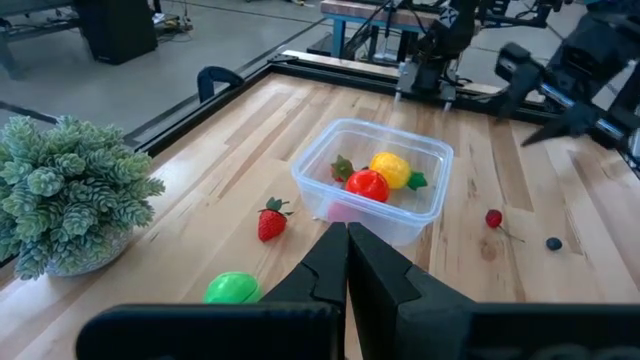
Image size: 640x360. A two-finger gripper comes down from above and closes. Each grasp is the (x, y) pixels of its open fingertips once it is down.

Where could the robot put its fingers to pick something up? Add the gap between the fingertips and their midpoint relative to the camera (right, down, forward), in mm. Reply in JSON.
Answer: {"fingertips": [[473, 214], [511, 226]], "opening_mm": 46, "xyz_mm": [218, 48, 414]}

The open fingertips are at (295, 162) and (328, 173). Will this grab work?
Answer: Yes

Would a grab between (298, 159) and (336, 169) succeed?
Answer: Yes

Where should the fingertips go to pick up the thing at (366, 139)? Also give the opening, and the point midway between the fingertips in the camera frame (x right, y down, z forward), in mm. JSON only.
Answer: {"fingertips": [[421, 199], [450, 204]], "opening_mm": 34, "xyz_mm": [135, 22, 386]}

